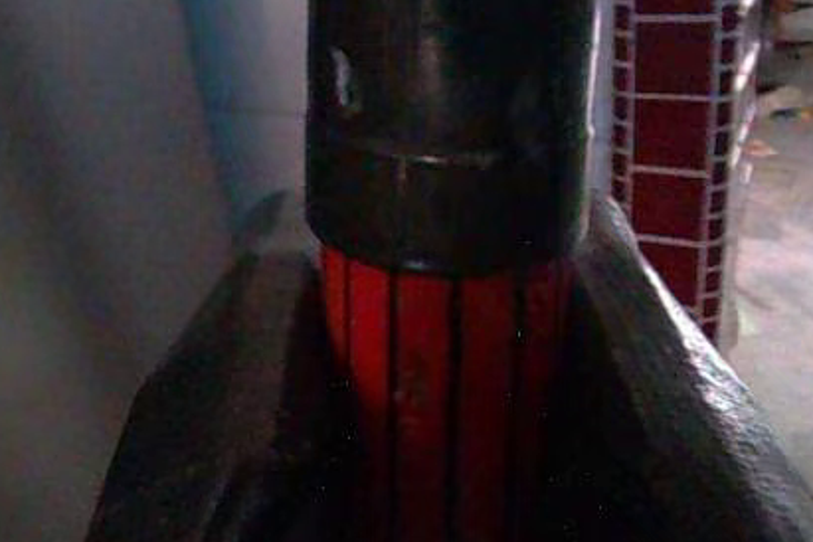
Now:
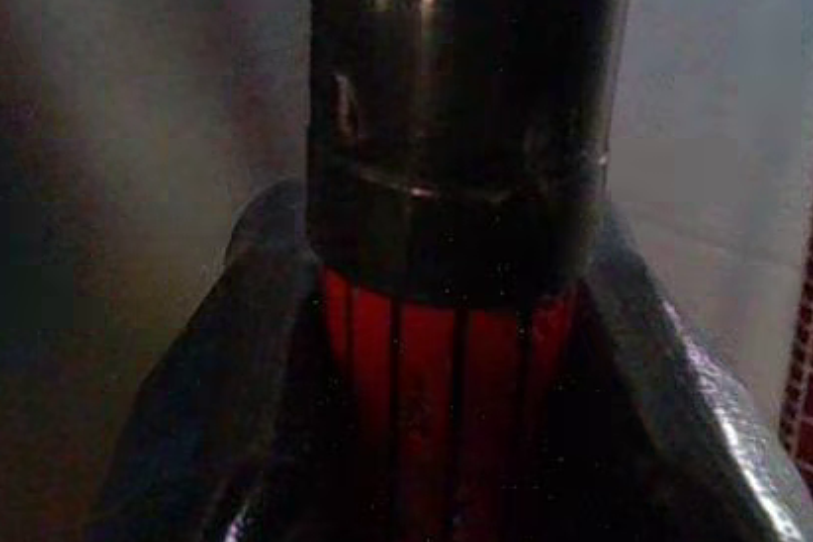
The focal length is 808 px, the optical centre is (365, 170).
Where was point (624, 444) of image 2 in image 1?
on the gripper
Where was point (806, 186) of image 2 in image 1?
hidden
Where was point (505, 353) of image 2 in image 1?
on the gripper
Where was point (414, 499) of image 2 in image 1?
on the gripper
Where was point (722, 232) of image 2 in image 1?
hidden
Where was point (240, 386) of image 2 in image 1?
on the gripper
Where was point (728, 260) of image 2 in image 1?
hidden
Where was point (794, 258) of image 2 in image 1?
hidden
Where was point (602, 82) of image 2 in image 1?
on the gripper
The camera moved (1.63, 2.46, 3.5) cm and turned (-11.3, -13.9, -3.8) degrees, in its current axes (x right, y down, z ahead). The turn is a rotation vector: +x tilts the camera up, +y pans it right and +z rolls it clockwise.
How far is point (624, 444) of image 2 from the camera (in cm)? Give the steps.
In image 1: it moves with the camera, so can't triangulate
Depth ≈ 5.9 cm
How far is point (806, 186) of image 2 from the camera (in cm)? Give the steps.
In image 1: hidden, so can't triangulate
Depth ≈ 50.8 cm
